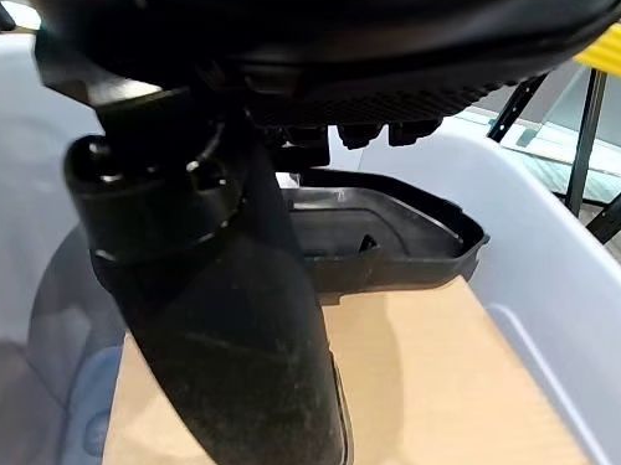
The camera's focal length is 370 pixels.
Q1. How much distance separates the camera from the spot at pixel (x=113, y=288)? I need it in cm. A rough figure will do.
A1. 8 centimetres

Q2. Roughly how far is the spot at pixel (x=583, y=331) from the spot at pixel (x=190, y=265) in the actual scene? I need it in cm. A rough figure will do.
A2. 29 centimetres

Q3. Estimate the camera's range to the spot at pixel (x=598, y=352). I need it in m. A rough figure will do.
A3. 0.25 metres

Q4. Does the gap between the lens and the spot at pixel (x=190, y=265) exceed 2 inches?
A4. yes

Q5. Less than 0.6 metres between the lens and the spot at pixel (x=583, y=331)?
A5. yes

